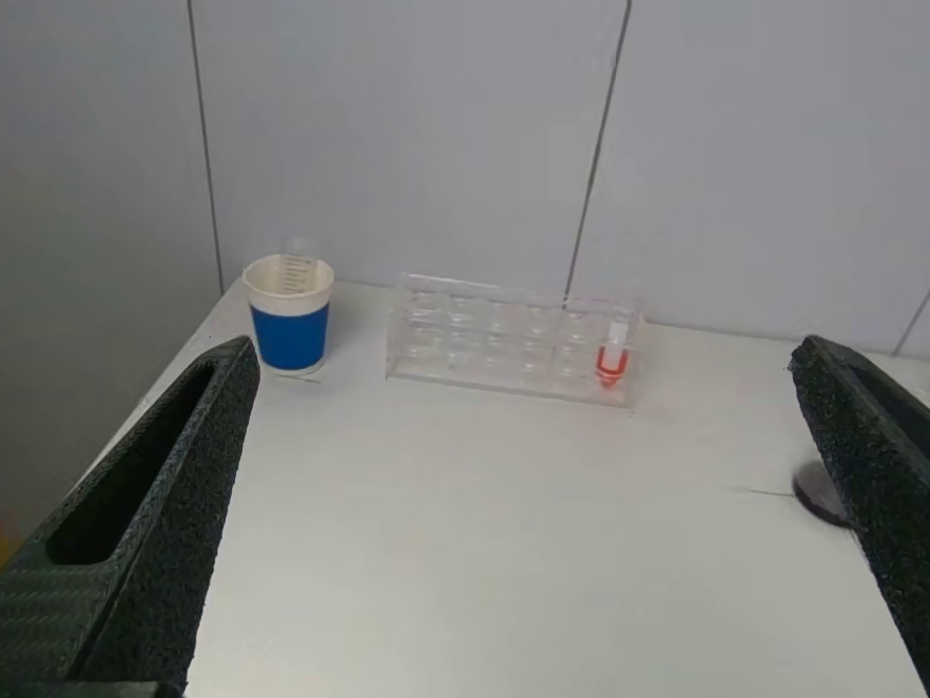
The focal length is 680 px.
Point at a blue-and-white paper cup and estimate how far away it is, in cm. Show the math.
Position in the image: (291, 314)
Edges: (251, 310), (327, 319)
Size in the image = sqrt((327 - 251)**2 + (319 - 310)**2) = 77 px
Actual size ~ 6.6 cm
Distance from the camera = focal length * actual size / size in the image = 680 * 6.6 / 77 = 58.3 cm
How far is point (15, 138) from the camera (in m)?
0.720
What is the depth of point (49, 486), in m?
1.087
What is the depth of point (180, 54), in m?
0.654
